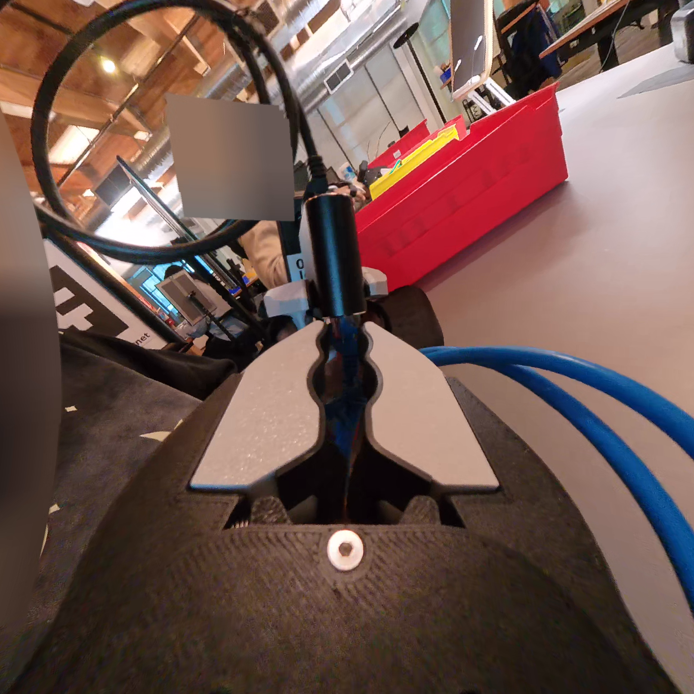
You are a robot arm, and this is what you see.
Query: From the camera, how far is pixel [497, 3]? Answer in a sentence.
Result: That's 14.6 feet.
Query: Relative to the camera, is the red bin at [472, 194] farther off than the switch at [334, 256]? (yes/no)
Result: yes
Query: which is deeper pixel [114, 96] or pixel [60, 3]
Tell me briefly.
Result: Pixel [114, 96], I'd say.
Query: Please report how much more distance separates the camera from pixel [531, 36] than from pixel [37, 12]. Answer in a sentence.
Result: I'd say 1.8 feet.
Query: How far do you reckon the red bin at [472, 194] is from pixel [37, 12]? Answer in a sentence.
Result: It's about 14.5 feet.
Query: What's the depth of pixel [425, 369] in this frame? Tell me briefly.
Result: Looks like 0.3 feet.
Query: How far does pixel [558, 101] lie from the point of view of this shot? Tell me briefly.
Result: Roughly 2.4 feet.
